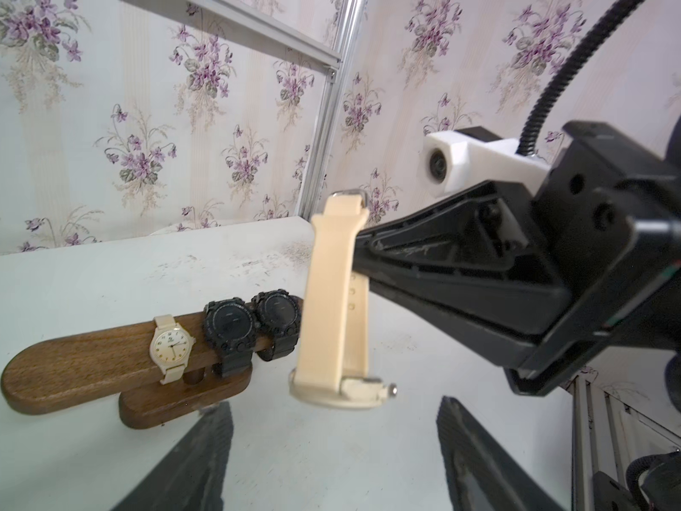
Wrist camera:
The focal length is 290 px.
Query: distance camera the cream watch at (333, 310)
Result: Approx. 8.3 cm.
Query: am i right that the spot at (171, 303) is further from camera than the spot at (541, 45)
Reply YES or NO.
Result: NO.
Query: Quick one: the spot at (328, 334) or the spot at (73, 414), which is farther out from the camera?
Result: The spot at (73, 414).
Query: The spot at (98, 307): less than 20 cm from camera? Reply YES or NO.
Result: NO.
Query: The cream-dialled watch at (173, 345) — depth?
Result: Approx. 24.7 cm.
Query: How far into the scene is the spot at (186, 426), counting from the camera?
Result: Approx. 28.2 cm.
